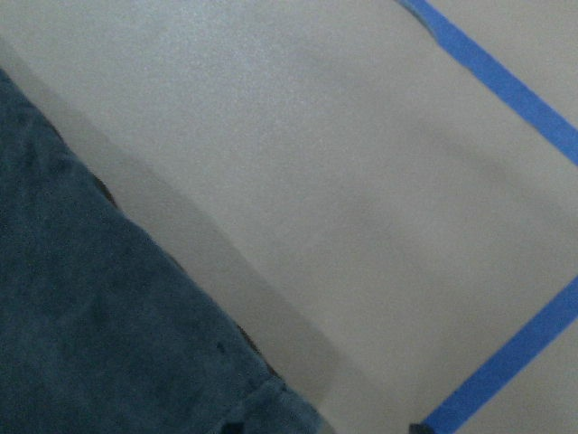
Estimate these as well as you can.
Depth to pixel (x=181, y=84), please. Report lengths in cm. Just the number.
18.1
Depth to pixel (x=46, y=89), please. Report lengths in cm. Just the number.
19.1
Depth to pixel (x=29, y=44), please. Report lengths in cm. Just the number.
19.5
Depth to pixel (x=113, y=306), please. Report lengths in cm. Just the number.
16.5
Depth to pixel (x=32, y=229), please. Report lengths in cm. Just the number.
17.5
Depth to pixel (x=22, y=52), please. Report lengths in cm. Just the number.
19.5
